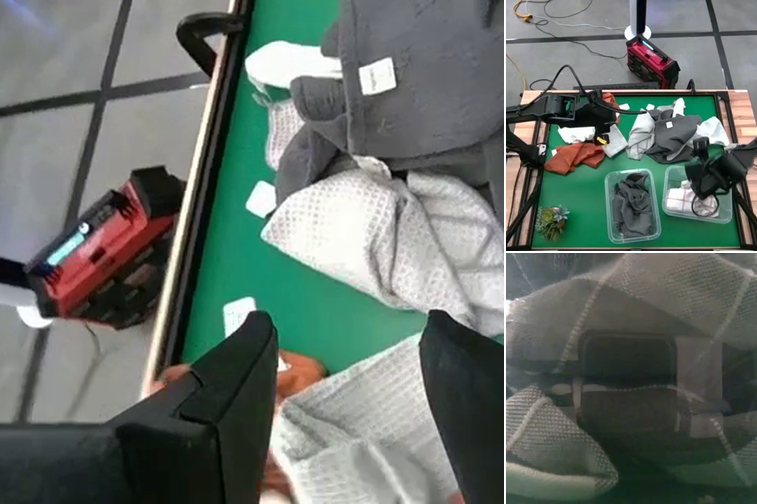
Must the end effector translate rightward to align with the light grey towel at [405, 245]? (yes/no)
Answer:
Yes
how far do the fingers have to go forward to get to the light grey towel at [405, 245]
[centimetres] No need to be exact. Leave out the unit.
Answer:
27
